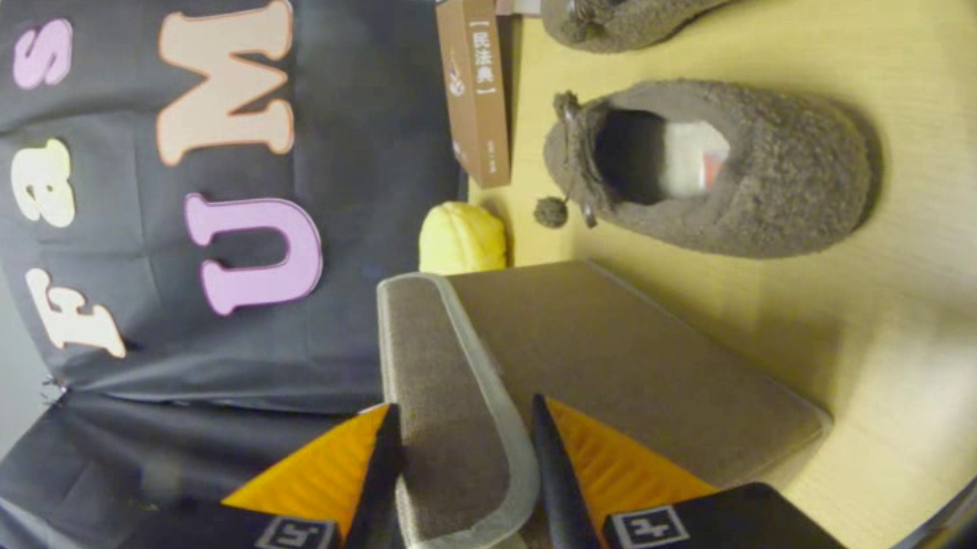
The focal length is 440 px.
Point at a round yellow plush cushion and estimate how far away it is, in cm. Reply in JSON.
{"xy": [461, 245], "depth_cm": 54.0}
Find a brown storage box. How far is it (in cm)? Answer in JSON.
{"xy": [473, 66], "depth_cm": 47.4}
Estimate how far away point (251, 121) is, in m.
0.80
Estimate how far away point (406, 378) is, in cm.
17.4
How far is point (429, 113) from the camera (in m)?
0.88
